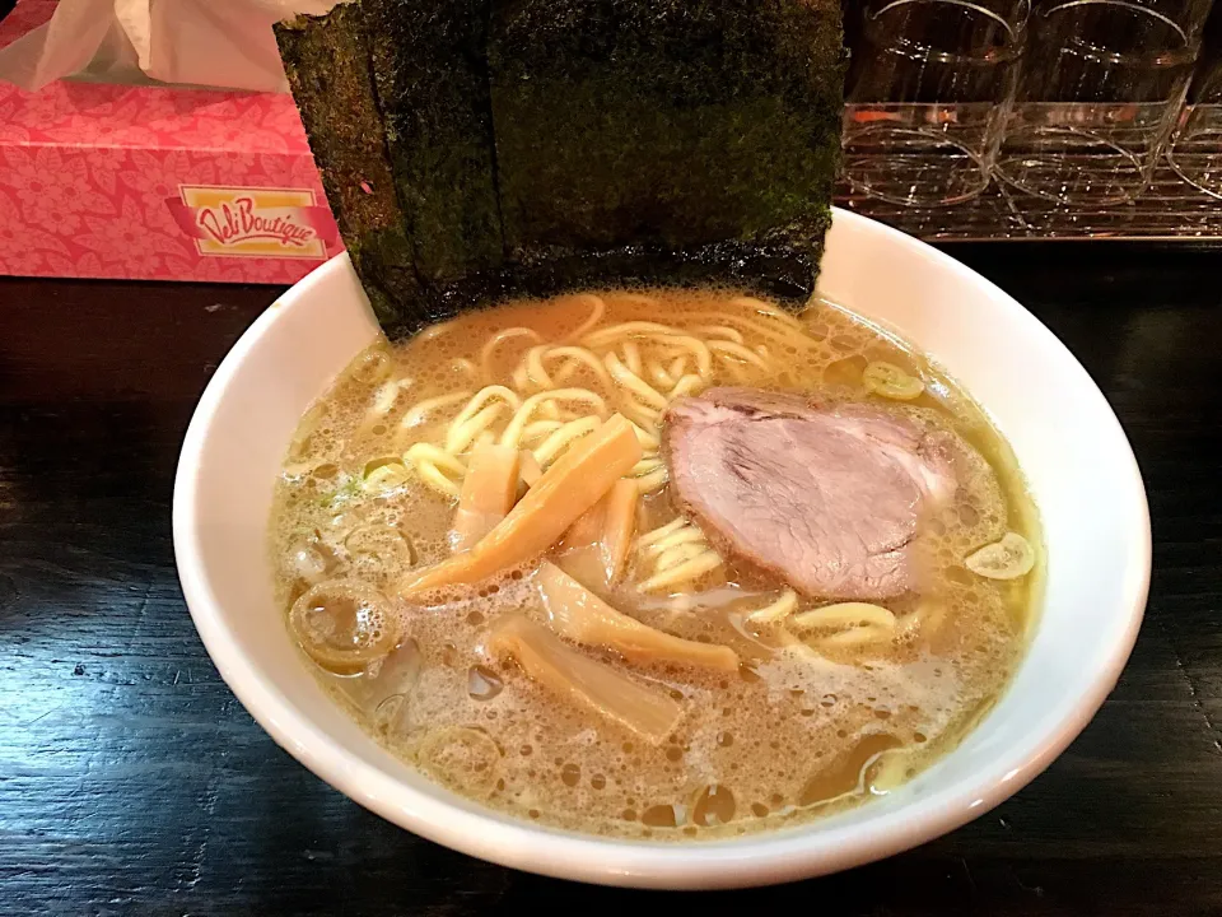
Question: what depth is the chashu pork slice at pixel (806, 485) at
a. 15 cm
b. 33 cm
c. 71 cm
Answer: b

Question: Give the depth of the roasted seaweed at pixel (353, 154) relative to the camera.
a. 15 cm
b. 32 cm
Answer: b

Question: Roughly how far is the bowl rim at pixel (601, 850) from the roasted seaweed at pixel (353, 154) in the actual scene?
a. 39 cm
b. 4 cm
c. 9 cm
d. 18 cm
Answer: d

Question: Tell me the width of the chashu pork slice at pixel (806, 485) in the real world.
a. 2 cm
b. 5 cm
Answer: b

